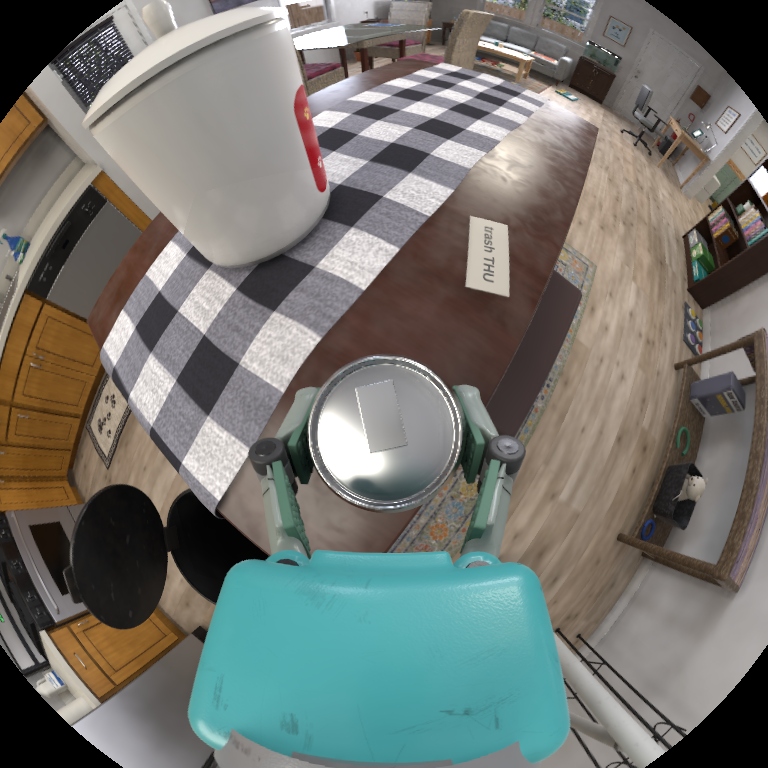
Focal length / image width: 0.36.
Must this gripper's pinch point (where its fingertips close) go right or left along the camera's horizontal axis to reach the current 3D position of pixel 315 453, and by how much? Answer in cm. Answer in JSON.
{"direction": "left", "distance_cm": 2.6}

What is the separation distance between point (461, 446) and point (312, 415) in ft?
0.185

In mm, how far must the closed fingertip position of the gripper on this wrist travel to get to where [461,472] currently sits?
1073

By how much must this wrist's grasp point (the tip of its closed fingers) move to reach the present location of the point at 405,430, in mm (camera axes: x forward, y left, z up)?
(-38, -6, 0)

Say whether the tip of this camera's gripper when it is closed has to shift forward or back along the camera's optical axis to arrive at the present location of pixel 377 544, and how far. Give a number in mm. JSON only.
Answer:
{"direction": "forward", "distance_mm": 76}

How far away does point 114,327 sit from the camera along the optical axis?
0.265 metres

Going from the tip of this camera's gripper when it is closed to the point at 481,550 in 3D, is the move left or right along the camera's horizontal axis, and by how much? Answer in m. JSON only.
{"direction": "right", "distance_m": 0.027}

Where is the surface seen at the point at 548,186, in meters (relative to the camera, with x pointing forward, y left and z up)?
(0.279, -0.234, 0.281)

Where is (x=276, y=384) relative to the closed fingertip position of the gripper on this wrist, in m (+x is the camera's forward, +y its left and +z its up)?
(0.103, 0.098, 0.016)

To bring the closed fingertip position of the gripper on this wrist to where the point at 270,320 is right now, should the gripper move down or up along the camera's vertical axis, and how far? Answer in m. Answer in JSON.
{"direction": "up", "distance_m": 0.078}

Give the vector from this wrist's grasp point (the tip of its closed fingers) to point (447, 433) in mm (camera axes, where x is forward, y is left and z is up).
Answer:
(-39, -21, -1)

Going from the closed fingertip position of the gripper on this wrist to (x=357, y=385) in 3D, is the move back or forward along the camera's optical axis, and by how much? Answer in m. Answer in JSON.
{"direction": "back", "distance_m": 0.035}

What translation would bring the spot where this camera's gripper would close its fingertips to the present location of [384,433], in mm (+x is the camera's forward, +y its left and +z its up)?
(-39, 1, -1)

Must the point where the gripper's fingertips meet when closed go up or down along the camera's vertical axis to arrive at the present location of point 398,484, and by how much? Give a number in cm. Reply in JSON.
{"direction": "down", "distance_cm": 1.9}

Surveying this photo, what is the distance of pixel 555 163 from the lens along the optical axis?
292 millimetres

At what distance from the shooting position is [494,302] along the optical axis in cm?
24.7

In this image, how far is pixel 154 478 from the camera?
1.133 meters

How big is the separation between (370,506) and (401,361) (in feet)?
0.171

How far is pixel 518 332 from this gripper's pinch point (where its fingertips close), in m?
0.176

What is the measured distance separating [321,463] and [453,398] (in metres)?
0.052
